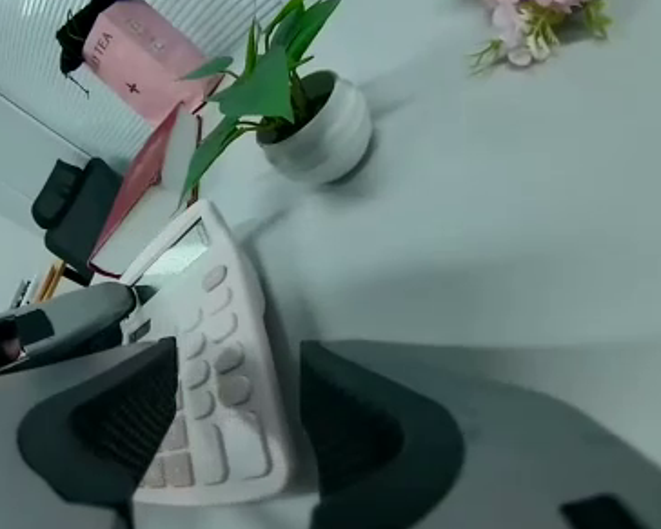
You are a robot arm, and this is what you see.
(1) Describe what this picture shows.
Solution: A gripper with dark pads reaches over a white table toward a pale calculator, with a potted green plant, a pink bag, a red-edged book and some flowers nearby.
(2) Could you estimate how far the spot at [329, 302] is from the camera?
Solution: About 13.2 centimetres.
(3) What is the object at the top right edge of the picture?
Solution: A bunch of pink flowers
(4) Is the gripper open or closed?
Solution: The gripper is open, with a gap between its two jaws.
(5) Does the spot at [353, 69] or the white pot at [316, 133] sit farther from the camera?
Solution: The spot at [353, 69].
